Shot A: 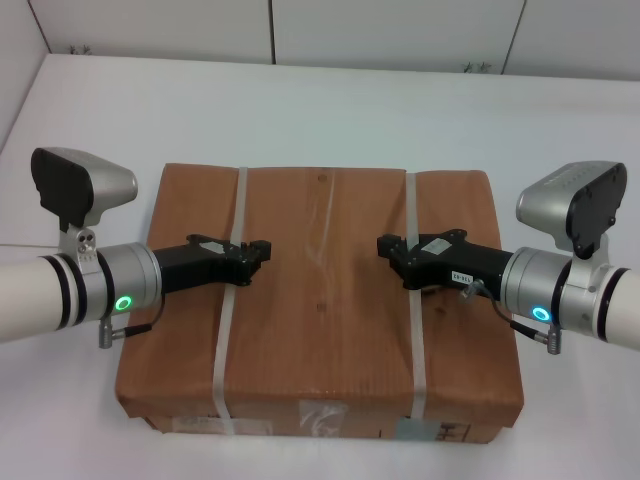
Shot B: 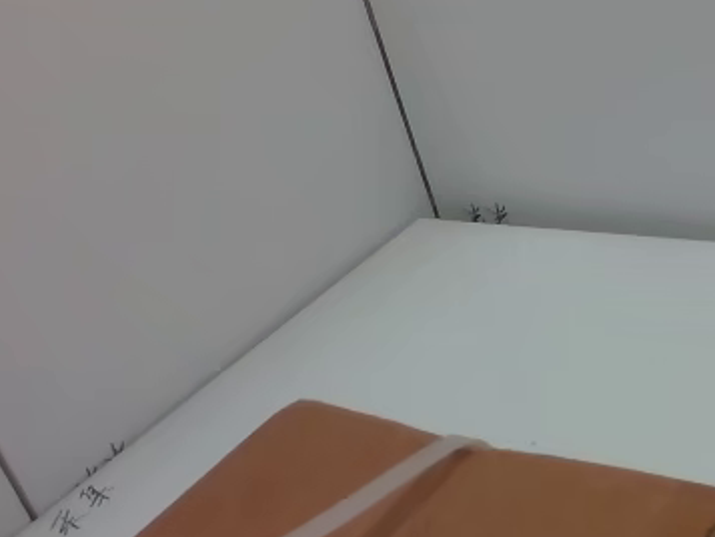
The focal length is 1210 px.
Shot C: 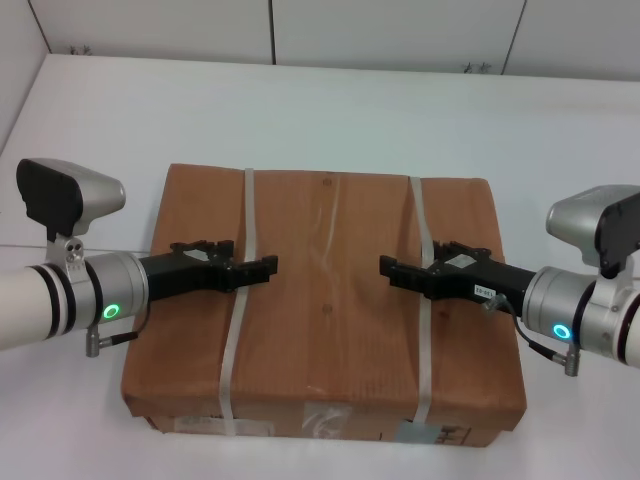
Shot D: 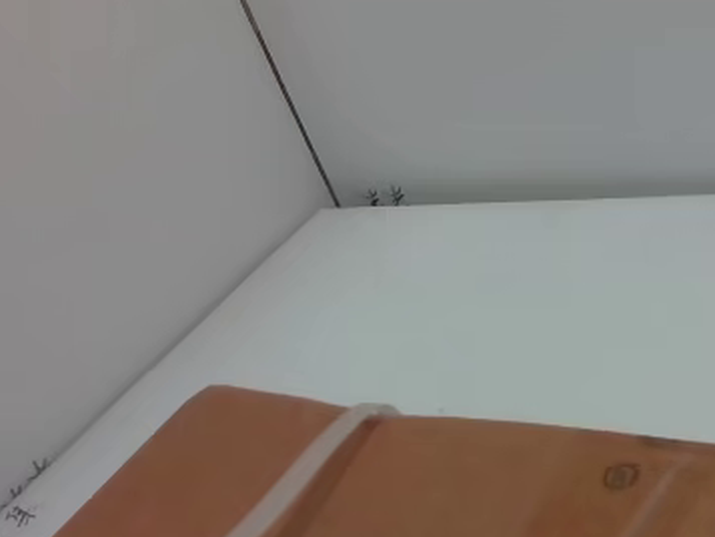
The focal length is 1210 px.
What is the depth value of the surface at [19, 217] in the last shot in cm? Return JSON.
{"estimate_cm": 87.2}
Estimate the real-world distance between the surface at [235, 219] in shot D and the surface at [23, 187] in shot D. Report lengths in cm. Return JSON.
{"estimate_cm": 19.9}
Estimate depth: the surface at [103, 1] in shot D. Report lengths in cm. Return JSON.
{"estimate_cm": 90.6}
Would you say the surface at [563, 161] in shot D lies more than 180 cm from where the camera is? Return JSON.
{"estimate": false}
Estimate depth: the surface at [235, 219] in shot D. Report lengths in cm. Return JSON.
{"estimate_cm": 101.7}
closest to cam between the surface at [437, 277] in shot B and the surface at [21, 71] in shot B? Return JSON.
{"estimate": "surface at [21, 71] in shot B"}
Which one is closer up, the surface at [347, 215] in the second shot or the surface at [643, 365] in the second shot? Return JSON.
{"estimate": "surface at [643, 365] in the second shot"}
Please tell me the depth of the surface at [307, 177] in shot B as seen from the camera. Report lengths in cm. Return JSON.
{"estimate_cm": 97.7}
